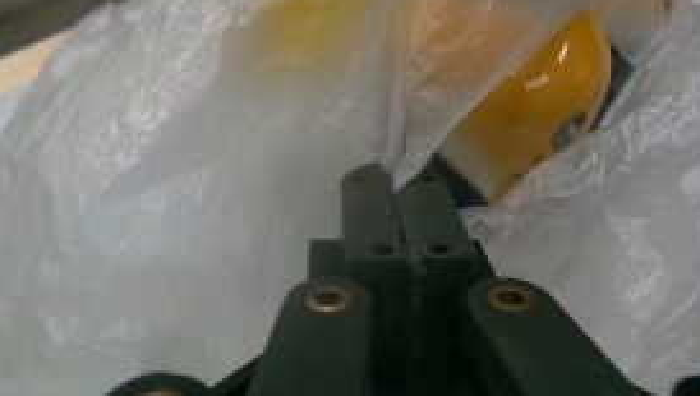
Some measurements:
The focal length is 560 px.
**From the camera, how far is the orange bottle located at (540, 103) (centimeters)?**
The depth of the orange bottle located at (540, 103) is 13.4 cm.

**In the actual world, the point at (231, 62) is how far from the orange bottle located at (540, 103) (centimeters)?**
From the point at (231, 62) to the orange bottle located at (540, 103) it is 8.6 cm.

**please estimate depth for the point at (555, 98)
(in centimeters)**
Seen from the camera, the point at (555, 98) lies at a depth of 13.4 cm.

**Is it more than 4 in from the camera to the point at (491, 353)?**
No

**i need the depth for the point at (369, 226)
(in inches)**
The point at (369, 226) has a depth from the camera of 3.5 in.

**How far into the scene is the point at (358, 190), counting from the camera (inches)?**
The camera is separated from the point at (358, 190) by 4.1 in.

